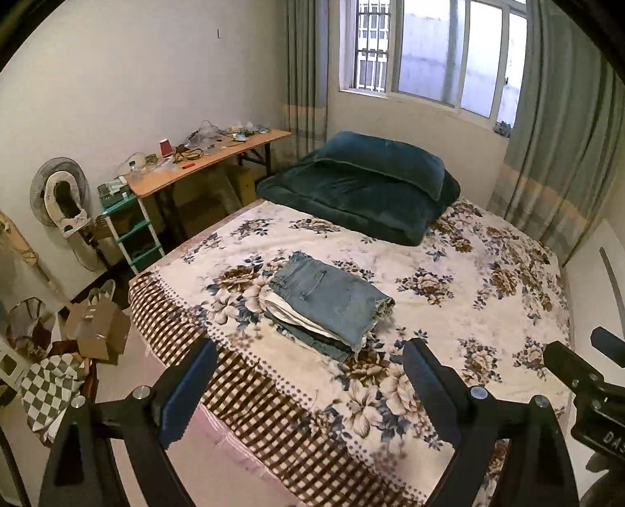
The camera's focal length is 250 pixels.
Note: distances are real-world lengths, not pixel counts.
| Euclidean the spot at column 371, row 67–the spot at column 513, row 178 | 1.46 m. |
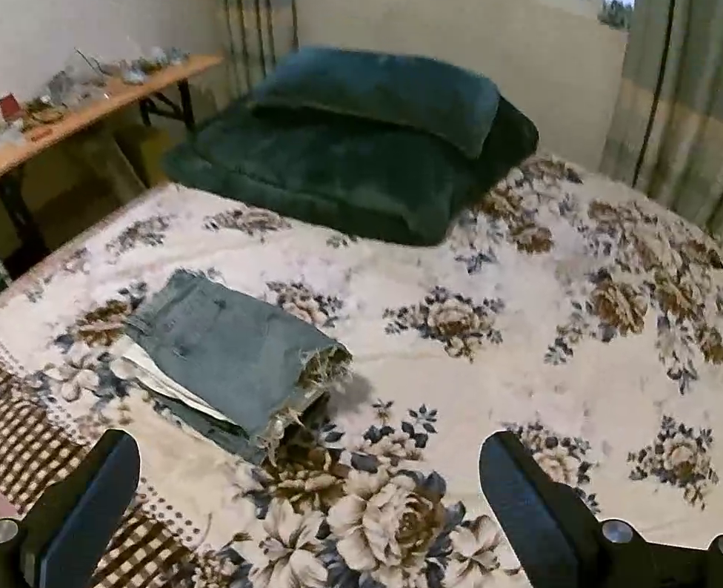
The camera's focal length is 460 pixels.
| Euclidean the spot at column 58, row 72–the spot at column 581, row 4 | 2.60 m. |
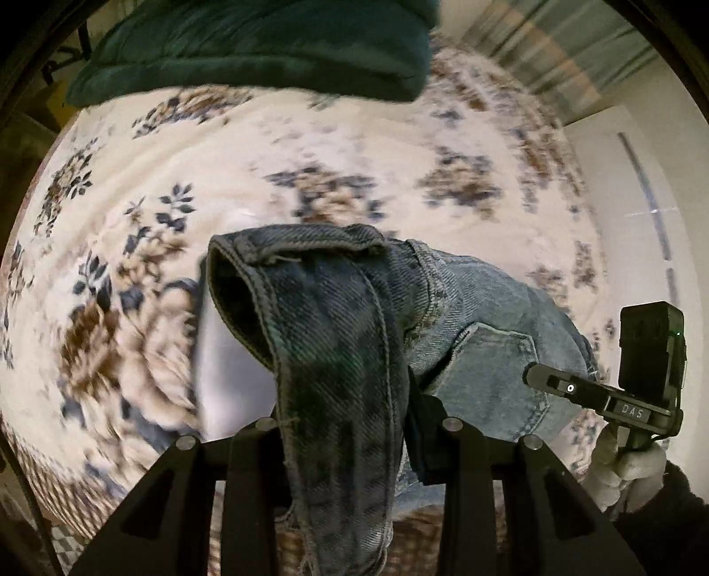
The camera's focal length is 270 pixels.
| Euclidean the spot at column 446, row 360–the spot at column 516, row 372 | 0.08 m. |
